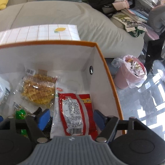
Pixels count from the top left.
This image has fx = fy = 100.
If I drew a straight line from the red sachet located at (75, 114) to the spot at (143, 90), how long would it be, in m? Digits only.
1.015

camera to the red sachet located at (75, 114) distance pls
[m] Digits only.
0.210

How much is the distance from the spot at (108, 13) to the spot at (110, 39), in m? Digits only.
0.315

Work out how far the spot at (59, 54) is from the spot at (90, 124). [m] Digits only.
0.183

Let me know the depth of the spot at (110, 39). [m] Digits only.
0.648

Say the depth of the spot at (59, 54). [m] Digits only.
0.240

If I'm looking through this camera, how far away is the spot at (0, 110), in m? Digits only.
0.172

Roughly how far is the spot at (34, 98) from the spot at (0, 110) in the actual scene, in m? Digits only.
0.094

